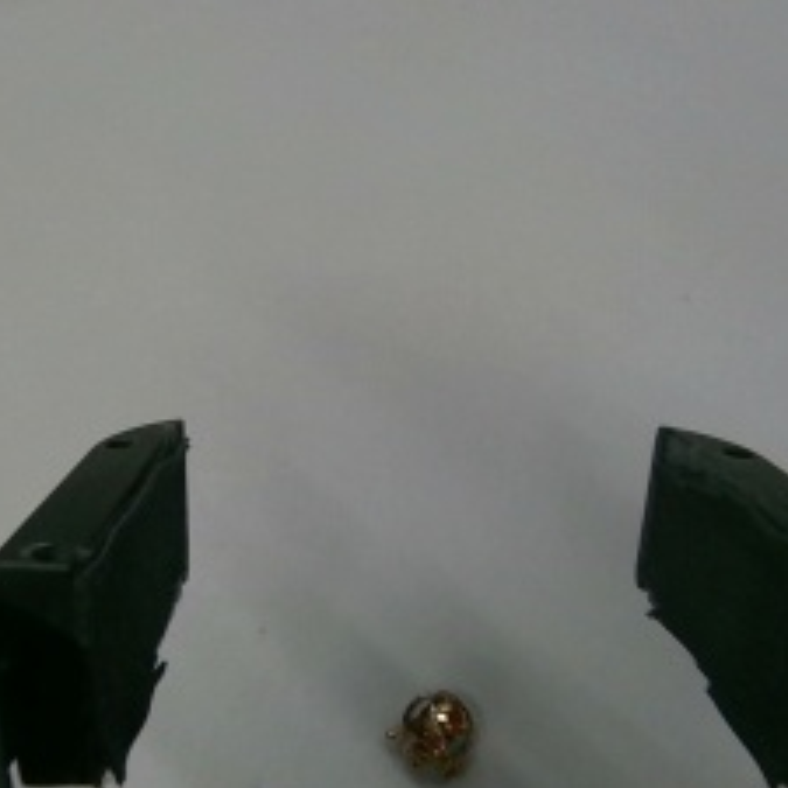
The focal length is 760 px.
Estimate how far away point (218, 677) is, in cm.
13.4
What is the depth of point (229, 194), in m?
0.204
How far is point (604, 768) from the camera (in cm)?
12.0
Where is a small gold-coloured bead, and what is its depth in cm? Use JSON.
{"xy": [432, 733], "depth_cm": 12.0}
